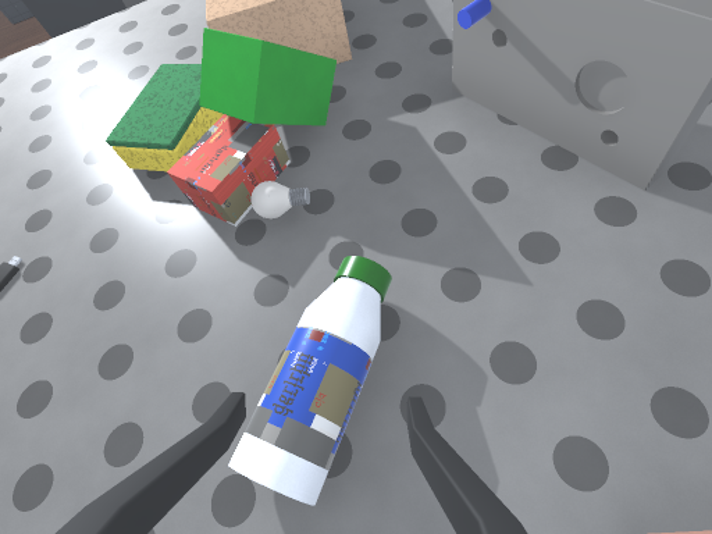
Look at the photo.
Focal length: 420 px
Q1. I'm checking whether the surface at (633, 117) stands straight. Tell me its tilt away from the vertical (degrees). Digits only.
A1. 0

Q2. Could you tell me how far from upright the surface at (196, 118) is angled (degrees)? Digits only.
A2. 3

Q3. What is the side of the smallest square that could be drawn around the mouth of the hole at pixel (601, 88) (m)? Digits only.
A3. 0.03

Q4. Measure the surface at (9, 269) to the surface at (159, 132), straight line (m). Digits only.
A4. 0.15

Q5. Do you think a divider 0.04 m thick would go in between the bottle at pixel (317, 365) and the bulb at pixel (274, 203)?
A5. yep

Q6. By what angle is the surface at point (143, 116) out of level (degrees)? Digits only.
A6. 0

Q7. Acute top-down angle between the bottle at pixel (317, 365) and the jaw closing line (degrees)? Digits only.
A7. 69

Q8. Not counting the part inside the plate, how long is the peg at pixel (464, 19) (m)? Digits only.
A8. 0.02

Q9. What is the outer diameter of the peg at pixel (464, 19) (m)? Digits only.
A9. 0.01

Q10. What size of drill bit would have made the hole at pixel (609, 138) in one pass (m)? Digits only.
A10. 0.01

